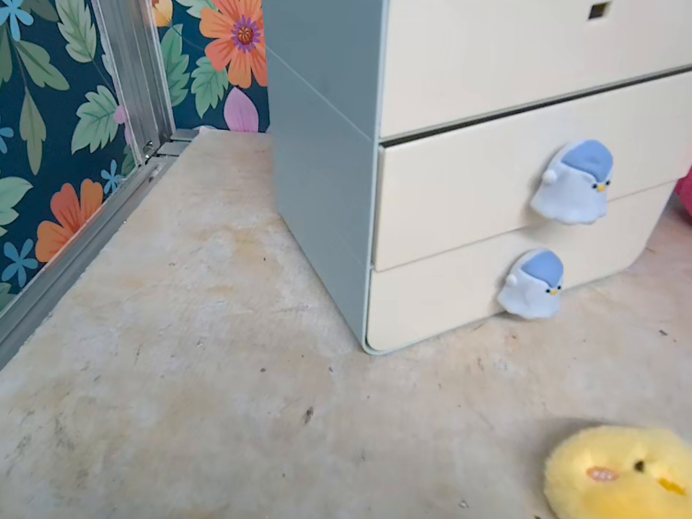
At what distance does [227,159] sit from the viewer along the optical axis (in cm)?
44.0

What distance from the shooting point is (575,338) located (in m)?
0.264

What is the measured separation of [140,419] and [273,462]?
0.069m

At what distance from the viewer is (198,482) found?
0.198 metres

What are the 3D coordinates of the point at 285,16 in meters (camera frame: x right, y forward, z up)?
(-0.031, 0.237, 0.110)

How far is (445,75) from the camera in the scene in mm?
174

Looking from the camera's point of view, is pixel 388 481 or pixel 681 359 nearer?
pixel 388 481

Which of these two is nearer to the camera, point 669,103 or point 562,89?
point 562,89

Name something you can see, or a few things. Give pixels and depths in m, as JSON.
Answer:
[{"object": "yellow chick plush", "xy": [664, 514], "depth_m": 0.169}, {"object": "pale-blue-topped cream cabinet", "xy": [512, 63], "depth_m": 0.182}]

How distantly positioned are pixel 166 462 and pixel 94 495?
3.1cm

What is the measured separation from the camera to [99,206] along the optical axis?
420 millimetres

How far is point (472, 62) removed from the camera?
175mm

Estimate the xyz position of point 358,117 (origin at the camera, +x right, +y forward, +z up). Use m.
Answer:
(0.003, 0.186, 0.050)

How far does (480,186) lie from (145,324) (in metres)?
0.194

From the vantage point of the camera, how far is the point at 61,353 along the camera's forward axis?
25.6 cm

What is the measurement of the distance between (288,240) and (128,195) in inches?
6.69

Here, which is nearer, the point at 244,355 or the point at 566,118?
the point at 566,118

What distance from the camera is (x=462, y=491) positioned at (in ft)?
0.654
